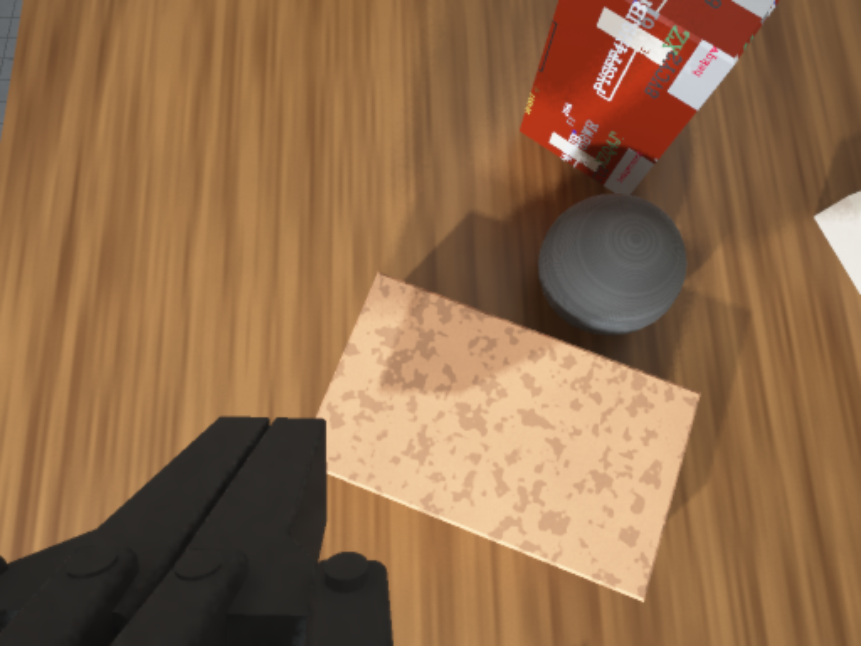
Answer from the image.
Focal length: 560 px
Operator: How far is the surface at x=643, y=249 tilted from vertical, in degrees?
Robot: approx. 81 deg
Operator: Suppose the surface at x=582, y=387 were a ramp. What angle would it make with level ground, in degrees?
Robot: approx. 0 deg
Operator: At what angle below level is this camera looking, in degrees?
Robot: approx. 77 deg
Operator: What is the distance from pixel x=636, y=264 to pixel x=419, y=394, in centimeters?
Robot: approx. 6.3 cm
